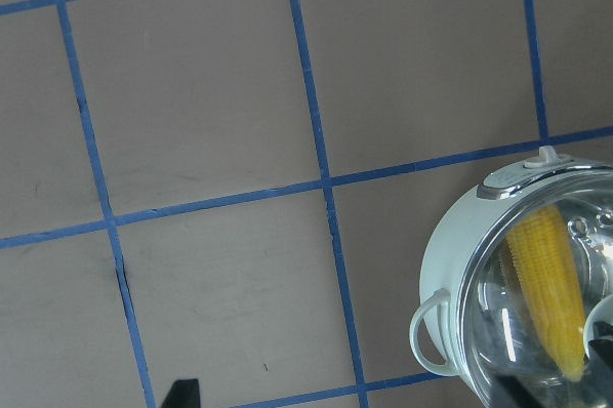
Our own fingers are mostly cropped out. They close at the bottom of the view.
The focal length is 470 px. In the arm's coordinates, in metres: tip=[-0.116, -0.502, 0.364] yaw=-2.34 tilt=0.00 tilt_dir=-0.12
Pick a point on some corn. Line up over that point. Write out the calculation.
Corn: pixel (543, 262)
Where the gripper would land: (316, 236)
Offset right in the picture ≈ 0.206 m
Offset up in the picture ≈ -0.013 m
Picture right, in the arm's axes = (cos(yaw), sin(yaw)) = (cos(-2.34), sin(-2.34)) = (-0.696, -0.718)
Picture up, in the arm's axes = (-sin(yaw), cos(yaw)) = (0.718, -0.696)
Move = offset right × picture right + offset up × picture up = 0.206 × (-0.696, -0.718) + (-0.013) × (0.718, -0.696) = (-0.153, -0.139) m
New position = tip + move = (-0.116, -0.502) + (-0.153, -0.139) = (-0.269, -0.641) m
Distance to move = √((-0.153)² + (-0.139)²) = 0.207 m
Lined up to begin with (within 0.02 m)? 0.207 ≥ 0.02, so no
